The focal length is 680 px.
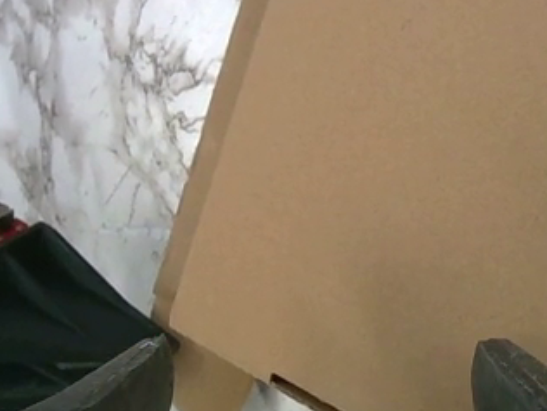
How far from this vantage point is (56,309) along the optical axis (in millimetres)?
275

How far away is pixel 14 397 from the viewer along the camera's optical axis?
27.3cm

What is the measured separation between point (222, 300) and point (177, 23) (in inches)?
9.16

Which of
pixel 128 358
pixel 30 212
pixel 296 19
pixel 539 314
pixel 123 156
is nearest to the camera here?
pixel 128 358

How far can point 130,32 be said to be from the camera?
461 millimetres

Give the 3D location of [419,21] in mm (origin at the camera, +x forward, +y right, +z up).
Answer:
(206, 44, 55)

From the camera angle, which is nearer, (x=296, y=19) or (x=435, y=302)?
(x=435, y=302)

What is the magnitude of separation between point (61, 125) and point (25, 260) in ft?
0.765

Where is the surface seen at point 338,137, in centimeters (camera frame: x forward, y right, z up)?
(21.9, 2.1, 2.1)

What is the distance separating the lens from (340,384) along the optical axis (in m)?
0.196

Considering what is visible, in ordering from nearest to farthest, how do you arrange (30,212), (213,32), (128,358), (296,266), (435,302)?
(128,358), (435,302), (296,266), (213,32), (30,212)

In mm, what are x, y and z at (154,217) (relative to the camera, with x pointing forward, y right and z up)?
(395, -66, -8)

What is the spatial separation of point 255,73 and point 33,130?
32.1cm

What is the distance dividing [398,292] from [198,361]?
0.433 ft

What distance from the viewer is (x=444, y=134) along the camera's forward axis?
7.50 inches

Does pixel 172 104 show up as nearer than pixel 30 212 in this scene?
Yes

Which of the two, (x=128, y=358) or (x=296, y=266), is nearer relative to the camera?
(x=128, y=358)

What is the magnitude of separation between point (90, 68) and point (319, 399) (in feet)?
1.147

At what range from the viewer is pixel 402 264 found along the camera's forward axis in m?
0.191

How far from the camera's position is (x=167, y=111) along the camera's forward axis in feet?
1.344

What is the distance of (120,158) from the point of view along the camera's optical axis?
0.434 metres

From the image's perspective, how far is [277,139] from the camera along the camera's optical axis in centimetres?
23.9

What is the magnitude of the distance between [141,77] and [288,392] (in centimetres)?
27.8
